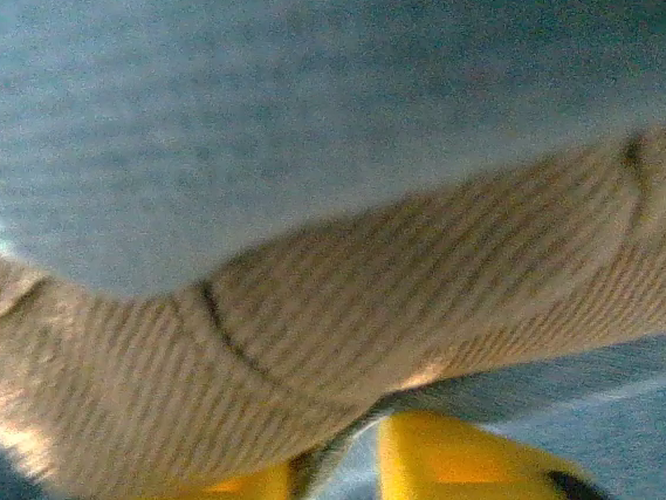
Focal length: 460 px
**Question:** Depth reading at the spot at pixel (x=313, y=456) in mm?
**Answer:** 74

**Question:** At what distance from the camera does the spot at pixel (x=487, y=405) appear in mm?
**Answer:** 94

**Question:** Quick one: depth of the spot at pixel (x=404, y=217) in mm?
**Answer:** 55

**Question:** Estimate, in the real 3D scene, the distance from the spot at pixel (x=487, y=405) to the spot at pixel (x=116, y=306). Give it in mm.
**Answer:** 74

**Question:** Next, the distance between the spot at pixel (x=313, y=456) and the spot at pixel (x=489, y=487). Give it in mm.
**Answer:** 28

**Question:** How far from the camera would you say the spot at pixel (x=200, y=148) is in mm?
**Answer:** 46

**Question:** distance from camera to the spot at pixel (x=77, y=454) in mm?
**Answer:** 56

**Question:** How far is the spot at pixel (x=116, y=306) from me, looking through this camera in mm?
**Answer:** 54

